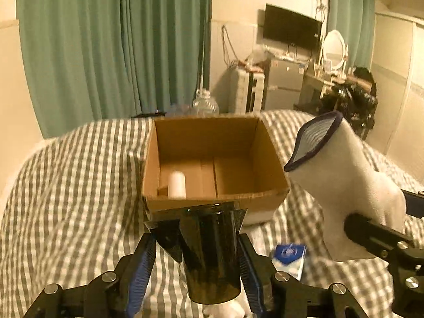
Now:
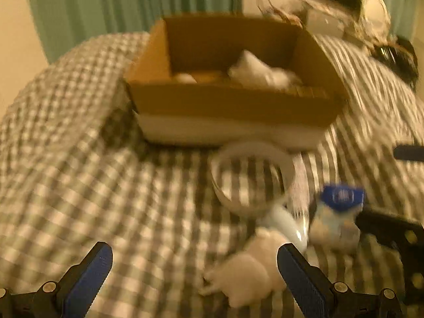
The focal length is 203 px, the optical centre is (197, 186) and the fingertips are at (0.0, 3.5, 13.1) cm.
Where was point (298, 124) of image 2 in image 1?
[255, 211]
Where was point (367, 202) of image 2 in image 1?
[307, 254]
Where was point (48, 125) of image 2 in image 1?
[70, 211]
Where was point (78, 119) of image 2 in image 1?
[95, 207]
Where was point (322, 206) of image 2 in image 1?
[274, 260]
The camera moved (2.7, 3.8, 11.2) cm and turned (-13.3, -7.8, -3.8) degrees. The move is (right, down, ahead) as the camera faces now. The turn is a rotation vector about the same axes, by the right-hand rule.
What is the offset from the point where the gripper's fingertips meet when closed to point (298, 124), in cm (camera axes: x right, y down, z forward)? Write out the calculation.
In image 1: (255, 211)
Lens distortion: too large to triangulate
Estimated depth ≈ 17.8 cm
Right of the camera ≈ 10.0 cm
Down from the camera ≈ -6.2 cm
Offset = (right, down, depth) − fingertips = (10.0, -6.2, 17.8) − (0.0, 3.5, 13.1) = (10.0, -9.7, 4.7) cm
If I closed now, would that point be between the fingertips? no
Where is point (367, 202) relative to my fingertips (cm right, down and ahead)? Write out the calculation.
In image 1: (307, 254)
Lens distortion: too large to triangulate
Estimated depth ≈ 17.2 cm
Right of the camera ≈ 19.5 cm
Down from the camera ≈ 1.9 cm
Offset = (right, down, depth) − fingertips = (19.5, 1.9, 17.2) − (0.0, 3.5, 13.1) = (19.5, -1.6, 4.1) cm
If I closed now, would that point be between the fingertips? no
